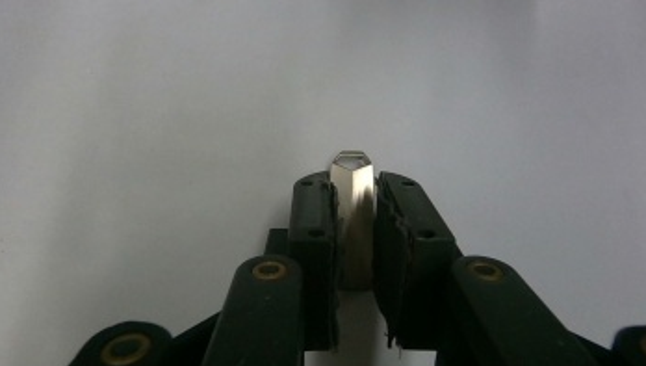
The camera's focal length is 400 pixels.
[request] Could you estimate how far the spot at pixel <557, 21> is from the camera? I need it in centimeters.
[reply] 13.9 centimeters, roughly.
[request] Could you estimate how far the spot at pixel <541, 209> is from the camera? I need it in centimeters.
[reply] 11.8 centimeters, roughly.
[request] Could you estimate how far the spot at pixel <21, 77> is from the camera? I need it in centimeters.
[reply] 12.4 centimeters, roughly.
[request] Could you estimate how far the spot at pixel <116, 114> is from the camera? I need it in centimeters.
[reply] 12.1 centimeters, roughly.
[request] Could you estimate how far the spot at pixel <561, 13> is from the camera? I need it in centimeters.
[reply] 14.0 centimeters, roughly.
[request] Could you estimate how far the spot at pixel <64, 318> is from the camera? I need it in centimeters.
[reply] 10.2 centimeters, roughly.
